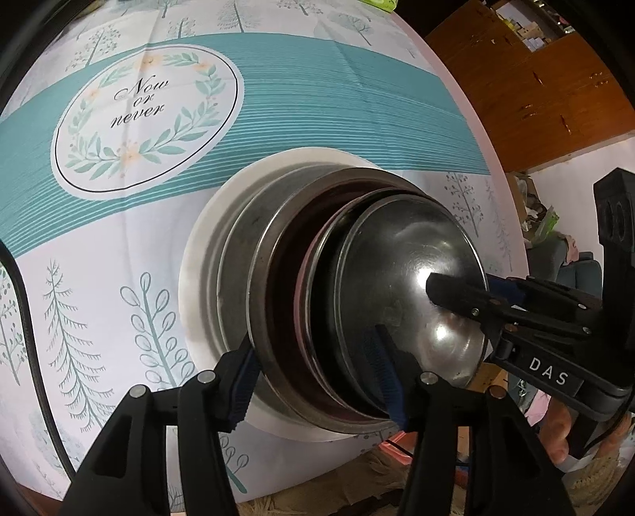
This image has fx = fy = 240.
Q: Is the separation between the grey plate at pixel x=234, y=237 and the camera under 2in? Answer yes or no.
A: No
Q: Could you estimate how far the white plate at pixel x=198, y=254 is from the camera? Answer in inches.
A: About 5.3in
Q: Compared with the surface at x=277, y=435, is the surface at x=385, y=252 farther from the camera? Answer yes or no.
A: No
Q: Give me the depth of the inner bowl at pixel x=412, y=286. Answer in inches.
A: About 5.0in
